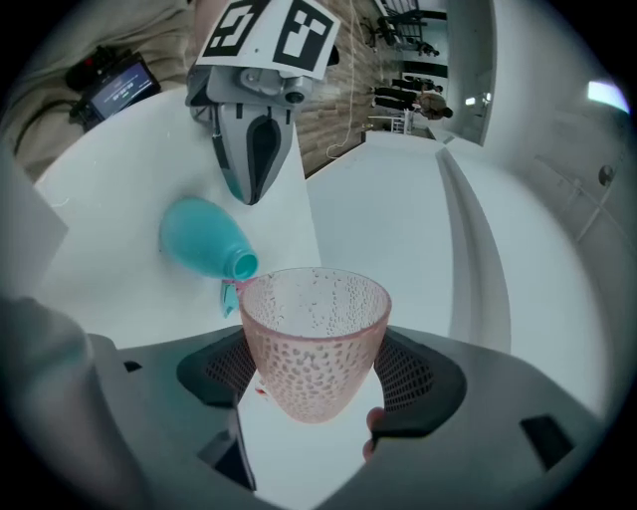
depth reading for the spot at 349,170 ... 1.526 m
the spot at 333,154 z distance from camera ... 1.881 m
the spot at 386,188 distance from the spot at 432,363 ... 1.403 m
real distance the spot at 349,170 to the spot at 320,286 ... 1.743 m
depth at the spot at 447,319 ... 0.449 m
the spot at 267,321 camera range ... 0.094 m
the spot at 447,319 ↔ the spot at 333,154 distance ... 2.184 m
